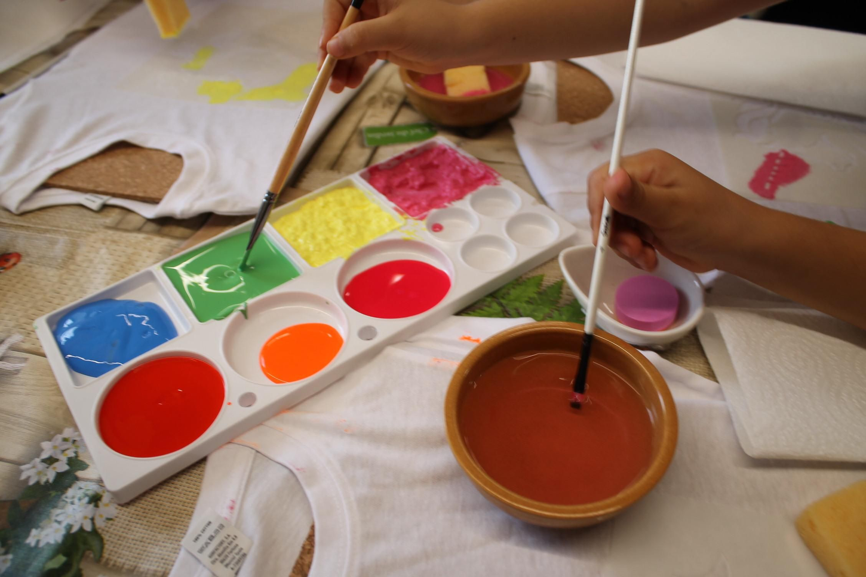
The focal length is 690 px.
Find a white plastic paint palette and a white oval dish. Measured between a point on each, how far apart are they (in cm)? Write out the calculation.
White plastic paint palette: pixel (307, 298), depth ≈ 46.5 cm
White oval dish: pixel (623, 272), depth ≈ 46.2 cm
Gap across the image ≈ 21.3 cm
Depth gap = 46.5 - 46.2 = 0.3 cm
Straight-line distance = √(gap across the image² + depth gap²) = √(21.3² + 0.3²) = 21.3 cm
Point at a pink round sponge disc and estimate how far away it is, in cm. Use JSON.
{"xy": [647, 303], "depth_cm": 42.7}
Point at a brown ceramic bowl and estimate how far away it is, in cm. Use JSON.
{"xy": [601, 353], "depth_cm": 37.8}
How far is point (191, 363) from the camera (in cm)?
42.8
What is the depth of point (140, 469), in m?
0.373
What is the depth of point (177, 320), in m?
0.457
